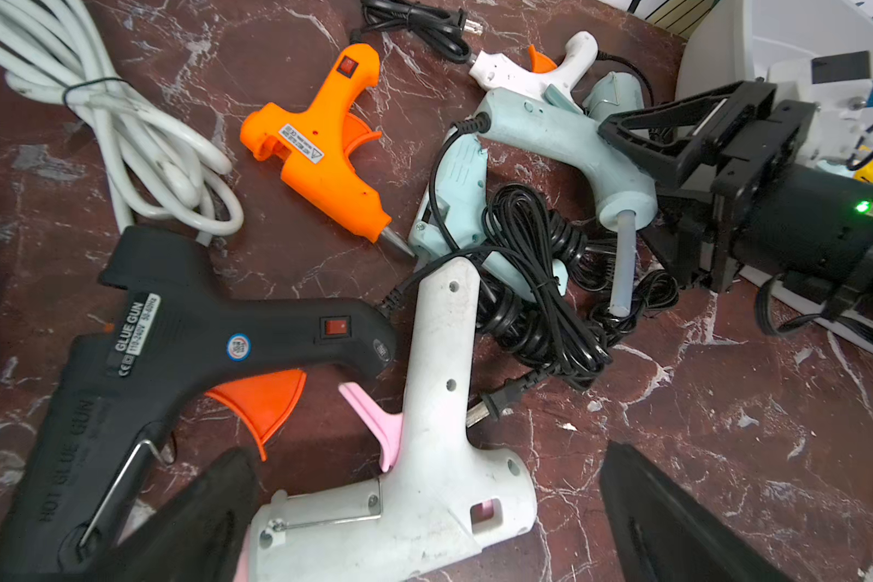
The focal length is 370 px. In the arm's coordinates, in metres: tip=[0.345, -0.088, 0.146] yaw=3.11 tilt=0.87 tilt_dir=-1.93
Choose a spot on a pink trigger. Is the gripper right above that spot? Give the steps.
Pink trigger: at (383, 423)
Where the gripper would land: (347, 422)
Gap right in the picture ≈ 0.015 m
Gap up in the picture ≈ 0.000 m
Picture right, in the arm's axes = (cos(yaw), sin(yaw)) = (cos(3.11), sin(3.11)) = (-1.000, 0.032)
Picture up, in the arm's axes = (-sin(yaw), cos(yaw)) = (-0.032, -1.000)
Move = gap right × picture right + gap up × picture up = 0.015 × (-1.000, 0.032) + 0.000 × (-0.032, -1.000) = (-0.015, 0.000) m
Target = tip + move = (0.345, -0.088) + (-0.015, 0.000) = (0.330, -0.088) m
Distance to move = √((-0.015)² + 0.000²) = 0.015 m
Lined up (within 0.02 m)? 0.015 < 0.02, so yes
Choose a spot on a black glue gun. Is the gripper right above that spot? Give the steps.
Black glue gun: at (190, 339)
Where the gripper would land: (347, 422)
Gap right in the picture ≈ -0.078 m
Gap up in the picture ≈ 0.037 m
Picture right, in the arm's axes = (cos(yaw), sin(yaw)) = (cos(3.11), sin(3.11)) = (-1.000, 0.032)
Picture up, in the arm's axes = (-sin(yaw), cos(yaw)) = (-0.032, -1.000)
Move = gap right × picture right + gap up × picture up = -0.078 × (-1.000, 0.032) + 0.037 × (-0.032, -1.000) = (0.077, -0.039) m
Target = tip + move = (0.345, -0.088) + (0.077, -0.039) = (0.422, -0.127) m
Distance to move = √(0.077² + (-0.039)²) = 0.086 m
Lined up (within 0.02 m)? 0.086 ≥ 0.02, so no
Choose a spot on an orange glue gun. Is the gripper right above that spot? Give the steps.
Orange glue gun: at (314, 139)
Where the gripper would land: (347, 422)
Gap right in the picture ≈ -0.034 m
Gap up in the picture ≈ 0.154 m
Picture right, in the arm's axes = (cos(yaw), sin(yaw)) = (cos(3.11), sin(3.11)) = (-1.000, 0.032)
Picture up, in the arm's axes = (-sin(yaw), cos(yaw)) = (-0.032, -1.000)
Move = gap right × picture right + gap up × picture up = -0.034 × (-1.000, 0.032) + 0.154 × (-0.032, -1.000) = (0.029, -0.155) m
Target = tip + move = (0.345, -0.088) + (0.029, -0.155) = (0.374, -0.243) m
Distance to move = √(0.029² + (-0.155)²) = 0.158 m
Lined up (within 0.02 m)? 0.158 ≥ 0.02, so no
